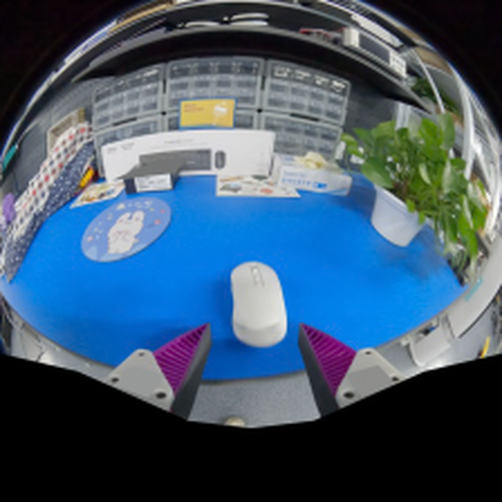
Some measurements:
- For a two-finger grasp, how wide is the mouse @ (261, 319)?
- Measured across, the mouse @ (261, 319) comes to 5.4 centimeters.
- As seen in the photo, which lies farther from the camera: the mouse @ (261, 319) or the green potted plant @ (413, 191)?
- Of the mouse @ (261, 319) and the green potted plant @ (413, 191), the more distant from the viewpoint is the green potted plant.
